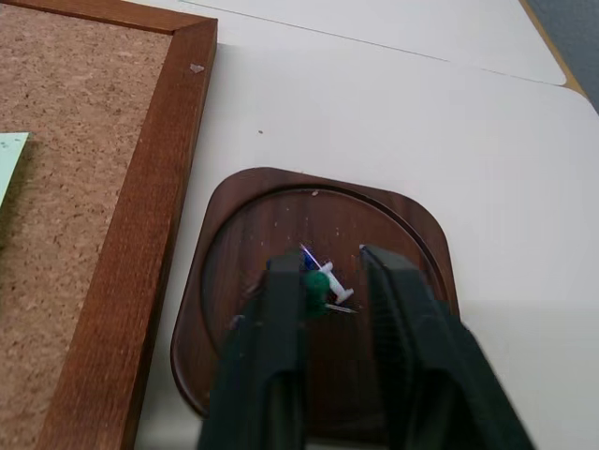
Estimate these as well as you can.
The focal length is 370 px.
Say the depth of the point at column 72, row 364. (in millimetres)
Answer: 90
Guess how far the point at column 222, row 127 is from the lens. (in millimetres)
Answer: 163
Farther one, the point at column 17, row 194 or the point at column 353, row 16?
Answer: point at column 353, row 16
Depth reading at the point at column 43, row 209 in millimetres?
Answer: 112
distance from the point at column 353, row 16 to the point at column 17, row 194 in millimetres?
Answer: 221
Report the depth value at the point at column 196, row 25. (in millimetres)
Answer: 175
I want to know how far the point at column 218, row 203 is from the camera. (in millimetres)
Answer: 126
